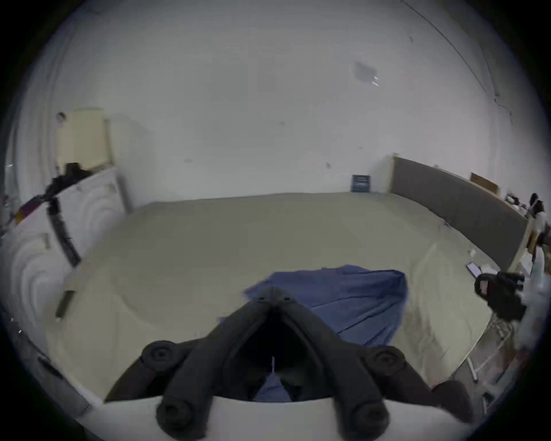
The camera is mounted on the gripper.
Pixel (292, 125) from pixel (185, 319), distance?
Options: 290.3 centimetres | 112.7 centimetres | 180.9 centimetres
112.7 centimetres
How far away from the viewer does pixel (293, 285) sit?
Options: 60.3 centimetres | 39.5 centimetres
39.5 centimetres
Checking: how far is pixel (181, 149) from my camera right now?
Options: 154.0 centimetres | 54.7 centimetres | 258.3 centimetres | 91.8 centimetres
91.8 centimetres
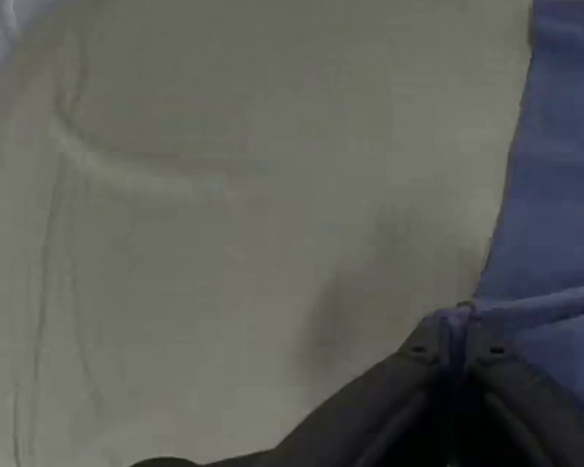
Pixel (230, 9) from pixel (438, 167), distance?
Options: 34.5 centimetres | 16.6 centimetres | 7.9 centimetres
34.5 centimetres
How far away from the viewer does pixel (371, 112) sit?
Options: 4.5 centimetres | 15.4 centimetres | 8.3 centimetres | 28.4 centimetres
28.4 centimetres
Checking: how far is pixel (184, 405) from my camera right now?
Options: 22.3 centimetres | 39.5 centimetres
22.3 centimetres
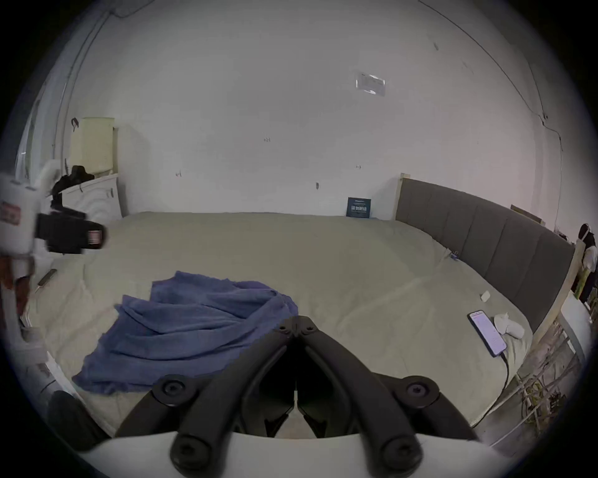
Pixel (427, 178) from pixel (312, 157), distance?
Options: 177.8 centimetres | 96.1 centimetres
96.1 centimetres
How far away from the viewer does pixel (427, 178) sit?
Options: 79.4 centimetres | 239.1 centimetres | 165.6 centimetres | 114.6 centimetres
114.6 centimetres
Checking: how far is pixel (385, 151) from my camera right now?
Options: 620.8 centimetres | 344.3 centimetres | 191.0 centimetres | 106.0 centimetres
106.0 centimetres
